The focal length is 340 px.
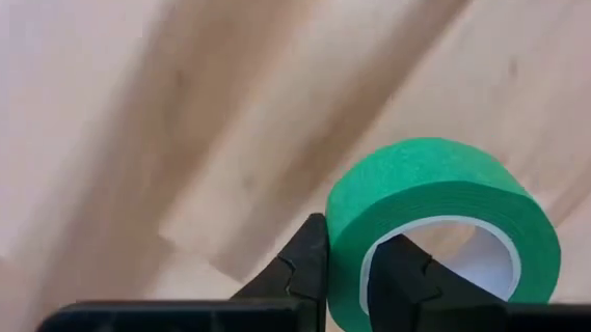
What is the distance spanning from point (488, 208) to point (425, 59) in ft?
0.259

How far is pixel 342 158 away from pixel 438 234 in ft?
0.190

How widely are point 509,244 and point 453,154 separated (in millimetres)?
24

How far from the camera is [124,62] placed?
0.127m

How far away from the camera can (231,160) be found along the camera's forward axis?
0.451 feet

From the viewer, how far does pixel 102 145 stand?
0.135 meters

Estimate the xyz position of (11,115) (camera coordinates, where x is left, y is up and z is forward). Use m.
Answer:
(0.106, 0.019, 0.131)

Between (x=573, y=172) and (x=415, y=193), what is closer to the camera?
(x=415, y=193)

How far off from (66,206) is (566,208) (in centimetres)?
21.9

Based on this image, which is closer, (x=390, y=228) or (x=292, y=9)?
(x=390, y=228)

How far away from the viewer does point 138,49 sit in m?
0.126

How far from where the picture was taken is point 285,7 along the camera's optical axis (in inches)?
4.90

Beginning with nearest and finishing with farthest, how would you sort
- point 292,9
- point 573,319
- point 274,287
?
point 573,319, point 274,287, point 292,9

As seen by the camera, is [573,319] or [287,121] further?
[287,121]

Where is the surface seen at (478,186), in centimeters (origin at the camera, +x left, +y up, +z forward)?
(-3.9, -0.4, 6.9)

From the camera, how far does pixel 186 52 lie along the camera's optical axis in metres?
0.127

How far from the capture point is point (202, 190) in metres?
0.140

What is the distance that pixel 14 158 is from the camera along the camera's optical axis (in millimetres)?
135

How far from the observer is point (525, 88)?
13.4 cm

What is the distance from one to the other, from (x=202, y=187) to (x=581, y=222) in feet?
0.572

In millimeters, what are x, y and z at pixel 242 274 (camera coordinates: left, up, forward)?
(24, -49, 150)

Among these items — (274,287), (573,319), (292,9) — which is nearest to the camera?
(573,319)

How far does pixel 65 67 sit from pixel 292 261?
0.378ft
